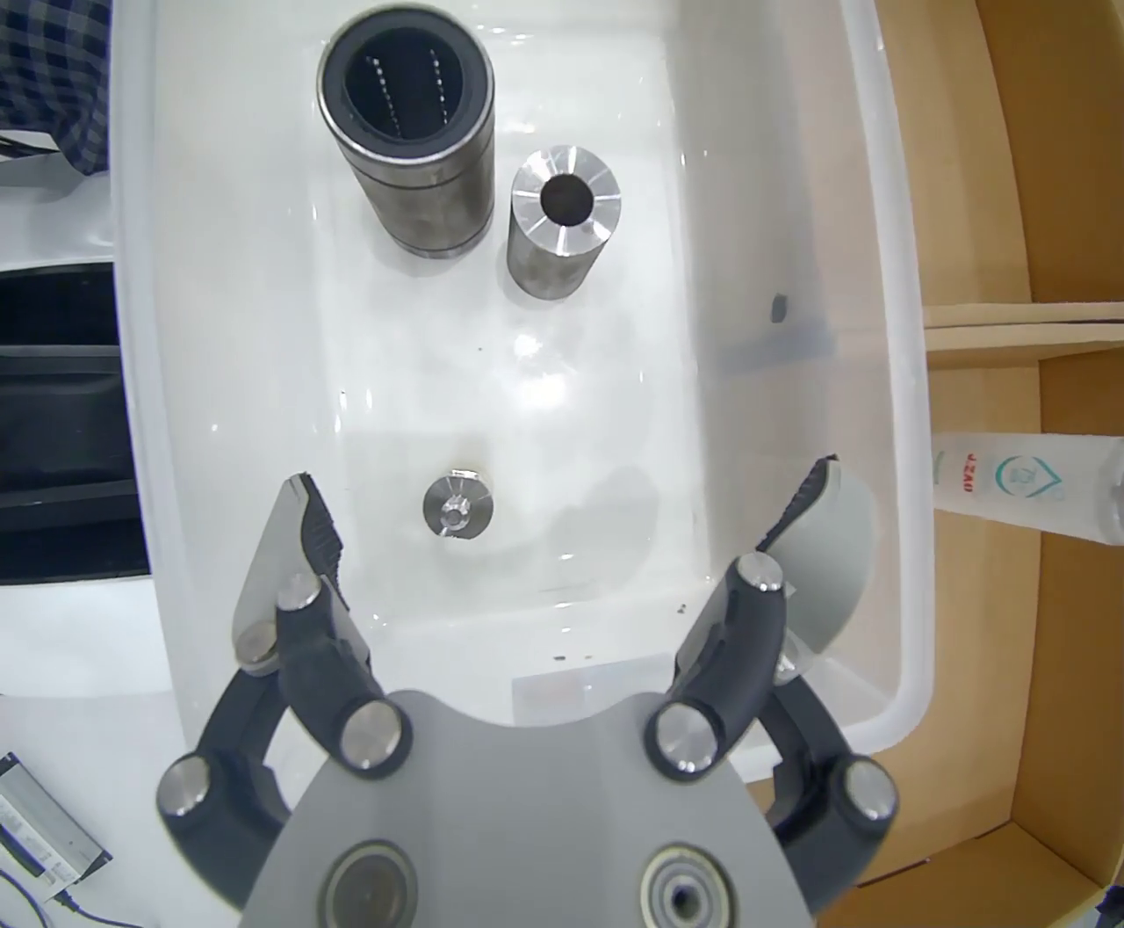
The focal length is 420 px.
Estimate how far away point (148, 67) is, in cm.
9.3
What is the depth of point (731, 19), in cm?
14.4
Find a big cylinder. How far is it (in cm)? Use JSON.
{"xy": [422, 169], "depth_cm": 12.2}
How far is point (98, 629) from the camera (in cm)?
39.8
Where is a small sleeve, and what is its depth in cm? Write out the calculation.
Location: (562, 228)
Edge pixels: (510, 220), (617, 226)
Span in the image = √((617 − 510)² + (226 − 220)²) = 107 px
Real span ≈ 3.7 cm
Distance = focal length × real span ÷ span in the image = 420 × 3.7 ÷ 107 = 14.5 cm
